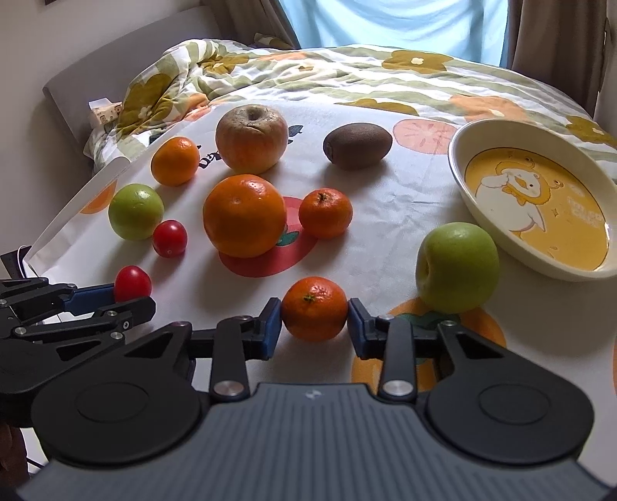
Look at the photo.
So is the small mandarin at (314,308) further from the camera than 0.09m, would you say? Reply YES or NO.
YES
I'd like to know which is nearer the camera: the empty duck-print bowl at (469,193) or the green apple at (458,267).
The green apple
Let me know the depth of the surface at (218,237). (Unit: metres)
0.194m
